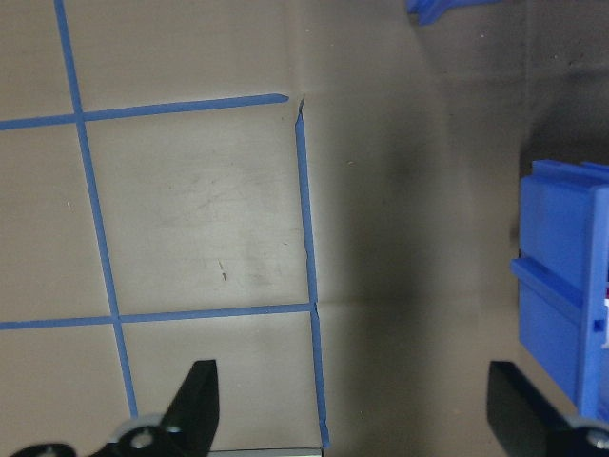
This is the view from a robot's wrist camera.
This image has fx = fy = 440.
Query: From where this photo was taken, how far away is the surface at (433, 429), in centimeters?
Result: 54 centimeters.
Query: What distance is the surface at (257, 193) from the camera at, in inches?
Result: Depth: 19 inches.
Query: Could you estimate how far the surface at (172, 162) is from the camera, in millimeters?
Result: 486 millimeters, roughly.
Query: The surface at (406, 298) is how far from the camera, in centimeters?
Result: Roughly 51 centimeters.
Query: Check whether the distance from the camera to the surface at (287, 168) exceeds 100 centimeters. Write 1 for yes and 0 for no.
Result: 0
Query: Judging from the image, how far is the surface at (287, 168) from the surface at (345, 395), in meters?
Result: I'd say 0.28 meters.
